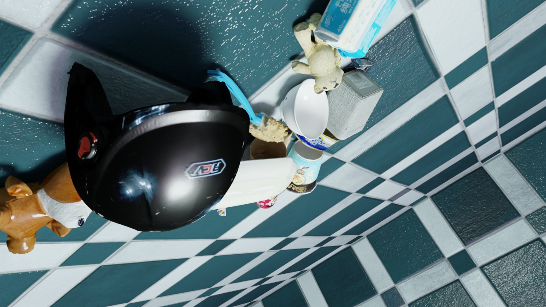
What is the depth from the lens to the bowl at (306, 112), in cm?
77.9
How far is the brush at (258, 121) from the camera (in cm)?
72.0
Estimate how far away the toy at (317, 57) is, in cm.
66.8
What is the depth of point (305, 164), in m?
0.94
